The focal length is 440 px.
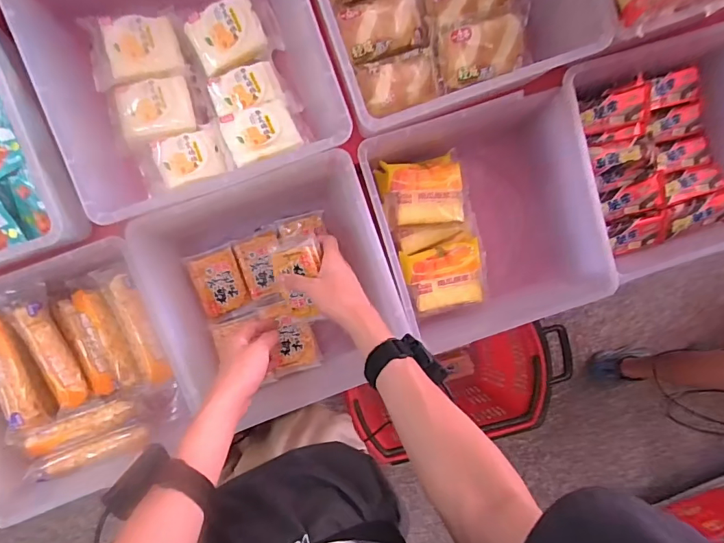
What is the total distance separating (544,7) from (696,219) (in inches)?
15.68

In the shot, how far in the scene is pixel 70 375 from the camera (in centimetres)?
57.0

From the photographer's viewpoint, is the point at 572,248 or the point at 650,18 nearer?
the point at 650,18

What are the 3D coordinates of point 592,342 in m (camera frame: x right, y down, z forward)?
(0.783, 0.256, 1.558)

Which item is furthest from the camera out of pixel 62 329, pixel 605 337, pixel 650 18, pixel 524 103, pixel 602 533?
pixel 605 337

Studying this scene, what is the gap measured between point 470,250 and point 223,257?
0.369 m

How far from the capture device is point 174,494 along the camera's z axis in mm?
377

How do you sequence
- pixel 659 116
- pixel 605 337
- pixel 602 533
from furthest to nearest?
pixel 605 337 > pixel 659 116 > pixel 602 533

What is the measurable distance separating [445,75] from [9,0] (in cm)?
48.1

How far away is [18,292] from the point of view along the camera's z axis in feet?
1.856

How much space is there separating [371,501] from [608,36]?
54.9 cm

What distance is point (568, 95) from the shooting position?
634 mm

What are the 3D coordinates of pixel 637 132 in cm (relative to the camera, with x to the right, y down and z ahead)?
(40.5, -19.9, 71.4)

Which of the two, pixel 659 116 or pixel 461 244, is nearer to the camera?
pixel 461 244

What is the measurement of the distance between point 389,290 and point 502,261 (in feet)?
0.775

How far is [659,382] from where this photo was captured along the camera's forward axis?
1431 millimetres

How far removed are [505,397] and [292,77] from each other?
41.83 inches

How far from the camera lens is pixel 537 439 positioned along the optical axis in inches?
60.96

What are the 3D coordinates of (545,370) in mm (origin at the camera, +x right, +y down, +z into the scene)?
(481, 269, 1188)

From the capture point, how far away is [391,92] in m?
0.602

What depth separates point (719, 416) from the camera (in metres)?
1.410

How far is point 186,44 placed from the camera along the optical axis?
0.592 m
